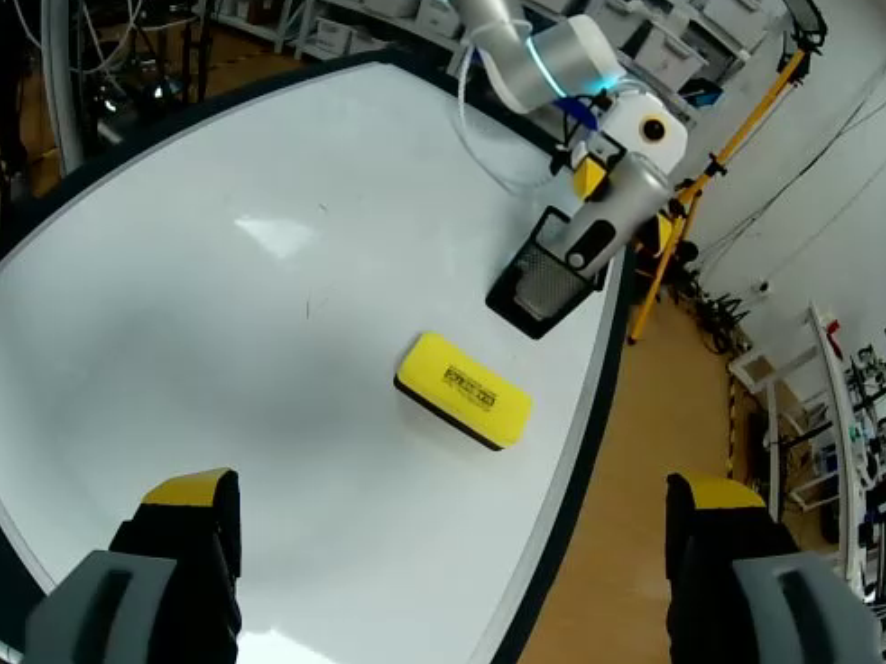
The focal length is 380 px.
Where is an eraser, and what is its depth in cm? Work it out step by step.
Pixel: (462, 388)
Opposite edges: (404, 352), (524, 430)
Apparent size = √((524 - 404)² + (430 - 352)²) = 143 px
Actual size ≈ 11.4 cm
Distance from the camera = focal length × actual size / apparent size = 380 × 11.4 / 143 = 30.3 cm
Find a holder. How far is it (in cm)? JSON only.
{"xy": [535, 293], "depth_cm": 35.6}
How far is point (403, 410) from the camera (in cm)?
29.2
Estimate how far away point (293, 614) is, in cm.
17.5
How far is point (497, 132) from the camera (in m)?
0.628
